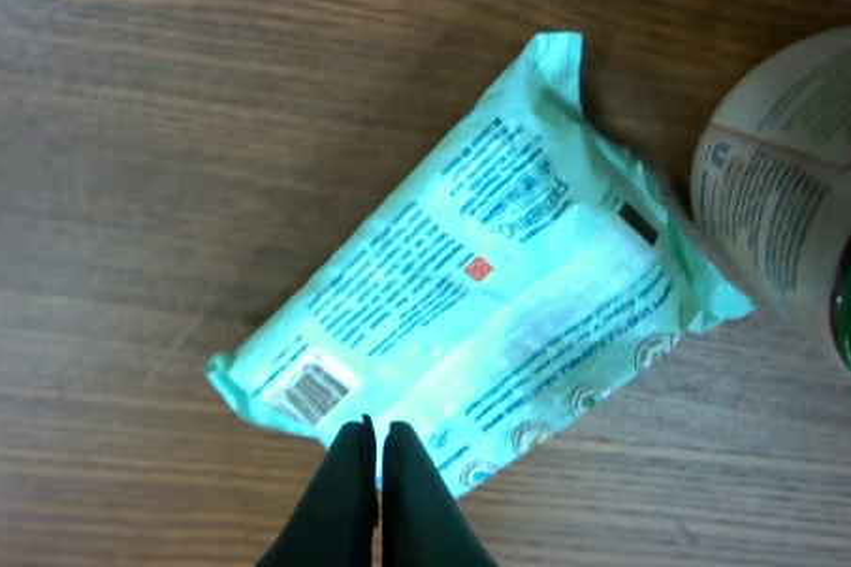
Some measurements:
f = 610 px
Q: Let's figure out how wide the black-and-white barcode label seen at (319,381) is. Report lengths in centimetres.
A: roughly 1.4 cm
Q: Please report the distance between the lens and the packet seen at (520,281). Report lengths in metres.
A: roughly 0.144 m
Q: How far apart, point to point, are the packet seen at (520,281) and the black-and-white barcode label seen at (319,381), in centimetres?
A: roughly 5.8 cm
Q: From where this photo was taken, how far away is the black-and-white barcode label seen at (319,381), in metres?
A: roughly 0.160 m
